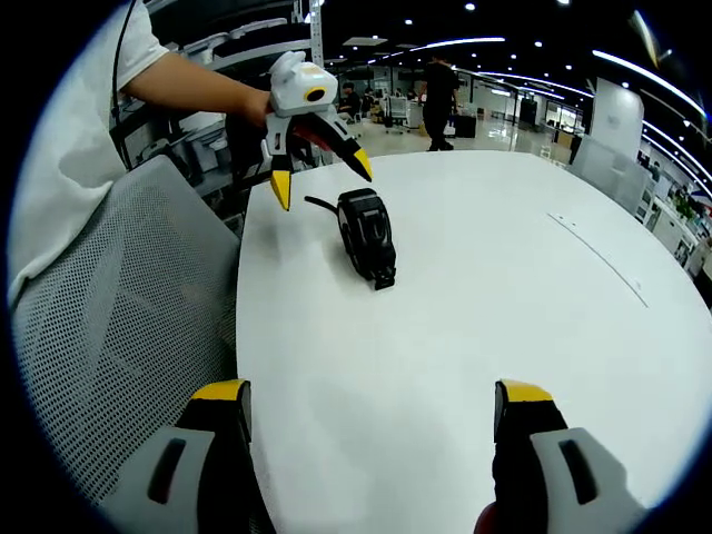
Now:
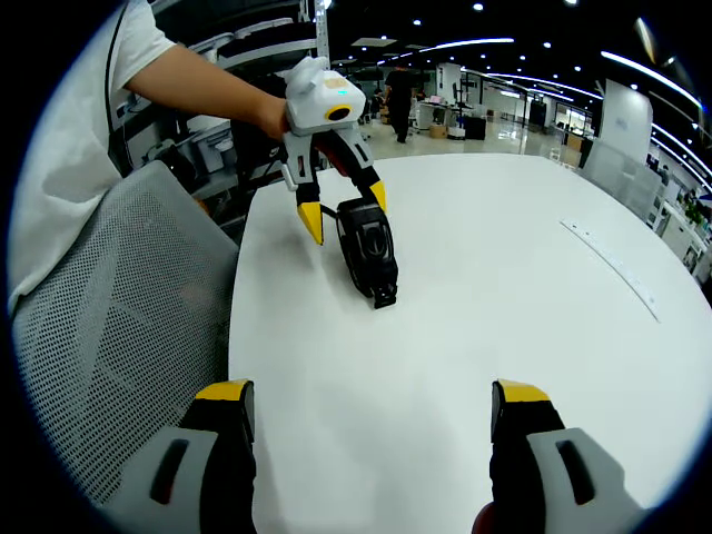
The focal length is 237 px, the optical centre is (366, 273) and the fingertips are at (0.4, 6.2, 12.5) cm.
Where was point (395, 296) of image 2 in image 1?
[394, 278]
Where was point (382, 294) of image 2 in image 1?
[382, 276]
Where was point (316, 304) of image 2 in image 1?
[318, 287]
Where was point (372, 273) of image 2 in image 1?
[372, 256]
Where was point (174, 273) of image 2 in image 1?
[179, 262]
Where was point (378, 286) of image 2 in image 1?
[378, 269]
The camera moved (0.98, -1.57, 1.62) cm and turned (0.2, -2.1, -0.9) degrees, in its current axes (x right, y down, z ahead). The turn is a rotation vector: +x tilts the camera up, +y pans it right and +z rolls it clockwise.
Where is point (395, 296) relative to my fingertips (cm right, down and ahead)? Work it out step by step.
In image 1: (394, 278)
Lens distortion: small
With the camera's turn undone = (394, 278) rotated by (-0.2, 2.1, 0.9) degrees = (403, 279)
Parallax in y = 279 − 296 = -17 px
Pixels from centre = 279 − 273 = 6 px
Depth = (focal length × move down − pixels from centre × move ahead) / parallax = (237 × (-1.57) − 6 × 1.62) / (-17) = (-372.09 − 9.72) / (-17) = -381.81 / (-17) = 22.5 cm
Right of the camera = (x − centre x) × depth / focal length = (395 − 366) × 22.5 / 237 = 2.8 cm
Down from the camera = (y − centre y) × depth / focal length = (296 − 273) × 22.5 / 237 = 2.2 cm
From the fingertips = (right, down, depth) − fingertips = (2.8, 2.2, 22.5) − (0.4, 6.2, 12.5) = (2.4, -4.0, 10.0) cm
Is that point where the fingertips would close? no
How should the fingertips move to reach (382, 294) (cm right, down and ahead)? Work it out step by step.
In image 1: (382, 276)
Lens distortion: small
With the camera's turn undone = (382, 276) rotated by (-0.2, 2.1, 0.9) degrees = (391, 277)
Parallax in y = 277 − 294 = -17 px
Pixels from centre = 277 − 273 = 4 px
Depth = (focal length × move down − pixels from centre × move ahead) / parallax = (237 × (-1.57) − 4 × 1.62) / (-17) = (-372.09 − 6.48) / (-17) = -378.57 / (-17) = 22.3 cm
Right of the camera = (x − centre x) × depth / focal length = (382 − 366) × 22.3 / 237 = 1.5 cm
Down from the camera = (y − centre y) × depth / focal length = (294 − 273) × 22.3 / 237 = 2.0 cm
From the fingertips = (right, down, depth) − fingertips = (1.5, 2.0, 22.3) − (0.4, 6.2, 12.5) = (1.1, -4.2, 9.8) cm
Is that point where the fingertips would close? no
